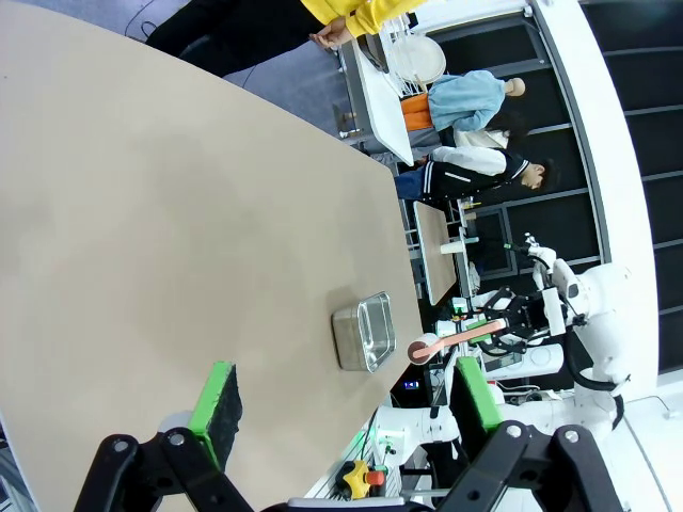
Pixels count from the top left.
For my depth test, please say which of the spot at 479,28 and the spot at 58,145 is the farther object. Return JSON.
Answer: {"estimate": "spot at 479,28"}
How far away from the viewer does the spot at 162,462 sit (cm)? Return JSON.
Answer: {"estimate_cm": 9.2}
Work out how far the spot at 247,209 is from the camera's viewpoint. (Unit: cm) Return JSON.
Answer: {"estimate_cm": 49.0}
